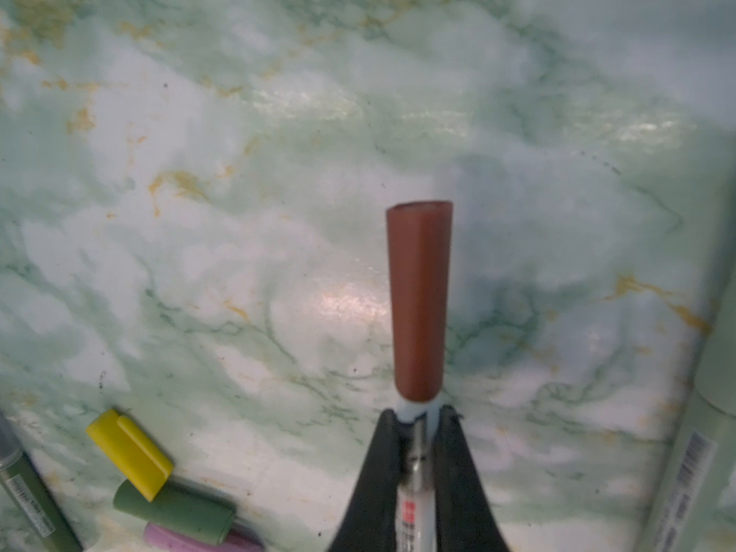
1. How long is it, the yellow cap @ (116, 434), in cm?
3.9 cm
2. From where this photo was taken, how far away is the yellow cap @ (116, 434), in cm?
15.3 cm
